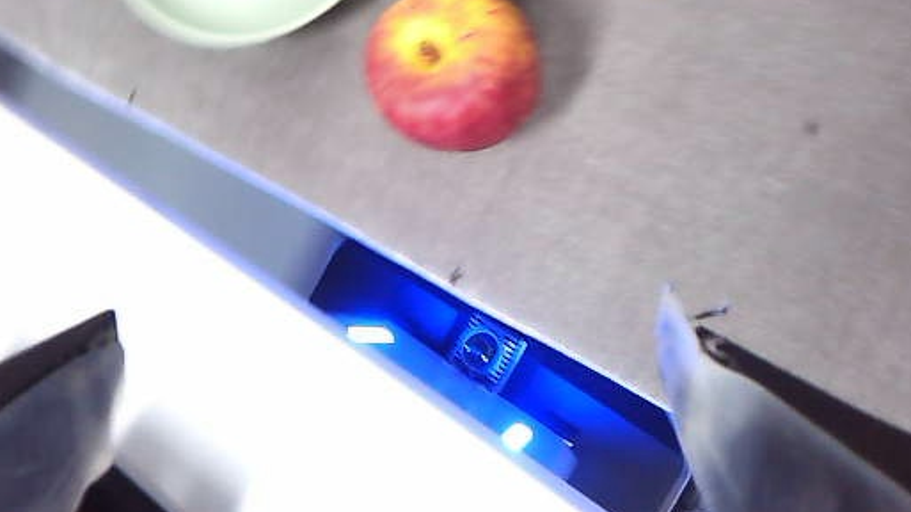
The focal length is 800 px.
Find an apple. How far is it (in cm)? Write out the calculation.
Location: (451, 50)
Endpoints: (366, 66), (538, 66)
Size in pixels = 538 - 366 = 172 px
True size ~ 7.2 cm
Distance from the camera = focal length * true size / size in pixels = 800 * 7.2 / 172 = 33.5 cm
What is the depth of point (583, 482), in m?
0.08
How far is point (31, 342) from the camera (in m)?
0.47
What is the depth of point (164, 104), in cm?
45.4
